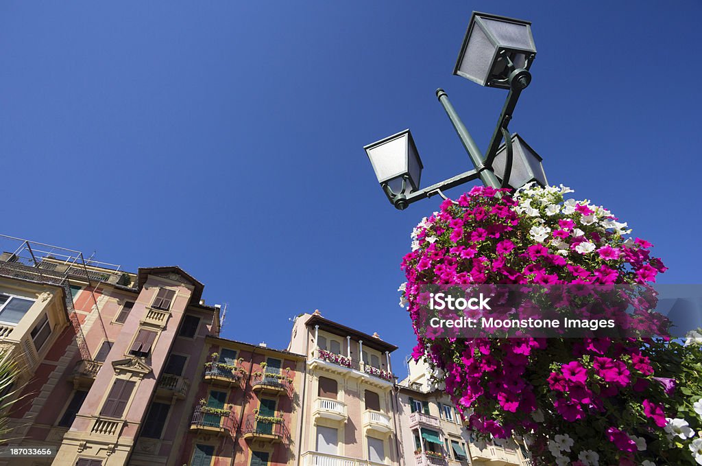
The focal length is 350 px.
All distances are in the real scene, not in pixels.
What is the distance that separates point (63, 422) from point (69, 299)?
22.6ft

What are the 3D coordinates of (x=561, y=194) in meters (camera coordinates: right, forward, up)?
(2.15, 3.56, 0.39)

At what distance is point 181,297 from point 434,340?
2318 cm

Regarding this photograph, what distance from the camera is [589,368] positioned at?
243 cm

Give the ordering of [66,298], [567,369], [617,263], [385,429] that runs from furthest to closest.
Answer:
[385,429], [66,298], [617,263], [567,369]

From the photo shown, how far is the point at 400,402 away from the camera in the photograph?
27.3 m

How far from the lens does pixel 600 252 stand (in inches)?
117

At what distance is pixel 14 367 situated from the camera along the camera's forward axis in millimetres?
15172

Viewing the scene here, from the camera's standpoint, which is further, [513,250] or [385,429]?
[385,429]

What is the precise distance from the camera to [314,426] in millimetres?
22391

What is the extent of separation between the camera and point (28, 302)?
58.6ft

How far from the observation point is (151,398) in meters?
18.4

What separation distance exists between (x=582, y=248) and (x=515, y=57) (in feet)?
6.16

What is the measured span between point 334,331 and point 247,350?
7.34 meters

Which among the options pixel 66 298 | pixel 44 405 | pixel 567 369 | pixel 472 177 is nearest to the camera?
pixel 567 369

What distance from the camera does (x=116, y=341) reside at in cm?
1923

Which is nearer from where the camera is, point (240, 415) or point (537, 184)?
point (537, 184)

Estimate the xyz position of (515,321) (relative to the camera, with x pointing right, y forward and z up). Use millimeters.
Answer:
(1313, 2770, -704)

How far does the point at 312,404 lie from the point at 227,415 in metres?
5.65

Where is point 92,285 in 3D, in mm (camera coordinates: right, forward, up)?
(-16599, 22312, -3342)

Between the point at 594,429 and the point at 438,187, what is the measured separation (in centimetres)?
270

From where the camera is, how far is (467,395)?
3137mm

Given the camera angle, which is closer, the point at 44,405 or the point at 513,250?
the point at 513,250
